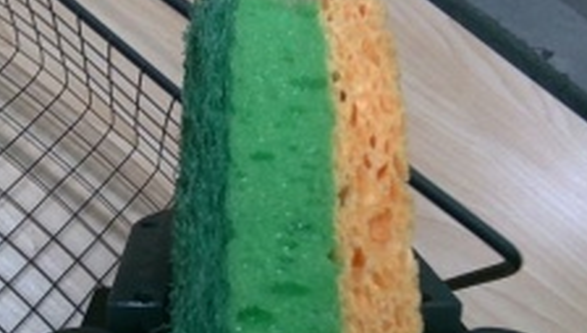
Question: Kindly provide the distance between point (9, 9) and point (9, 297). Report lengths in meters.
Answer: Roughly 0.129m

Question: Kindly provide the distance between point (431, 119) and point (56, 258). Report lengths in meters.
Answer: Roughly 0.201m

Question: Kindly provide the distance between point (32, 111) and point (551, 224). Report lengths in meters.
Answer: Roughly 0.260m

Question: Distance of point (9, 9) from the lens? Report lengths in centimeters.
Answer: Roughly 24.3cm

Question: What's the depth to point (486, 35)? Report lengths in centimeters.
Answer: Roughly 129.1cm

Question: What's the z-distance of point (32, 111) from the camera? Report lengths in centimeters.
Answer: Roughly 23.1cm

